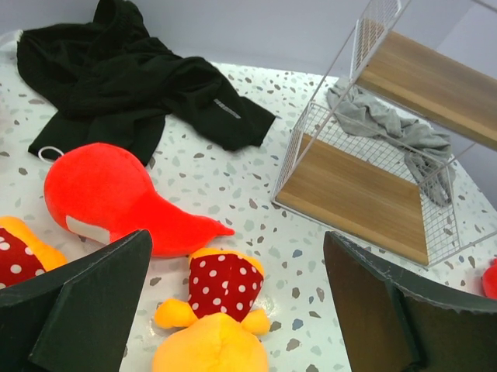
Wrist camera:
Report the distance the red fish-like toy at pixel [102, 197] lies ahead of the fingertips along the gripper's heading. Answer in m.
Something like 0.126 metres.

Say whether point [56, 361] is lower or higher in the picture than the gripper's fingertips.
Point [56, 361] is lower in the picture.

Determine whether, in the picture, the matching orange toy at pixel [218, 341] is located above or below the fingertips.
In the picture, the matching orange toy at pixel [218, 341] is below the fingertips.

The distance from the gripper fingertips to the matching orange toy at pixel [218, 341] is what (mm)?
approx 179 millimetres

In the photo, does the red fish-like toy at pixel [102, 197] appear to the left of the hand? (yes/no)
yes

